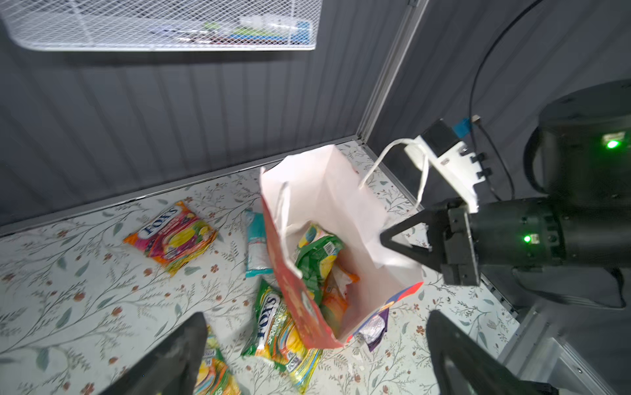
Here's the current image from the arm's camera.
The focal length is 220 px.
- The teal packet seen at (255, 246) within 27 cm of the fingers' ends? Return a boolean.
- False
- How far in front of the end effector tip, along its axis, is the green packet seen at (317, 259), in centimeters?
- 24.2 cm
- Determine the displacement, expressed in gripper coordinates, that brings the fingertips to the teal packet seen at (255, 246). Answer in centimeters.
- 13.3 cm to the left, then 22.8 cm down, then 33.3 cm forward
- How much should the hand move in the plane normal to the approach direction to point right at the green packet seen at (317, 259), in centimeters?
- 0.5 cm to the right, then 18.3 cm down
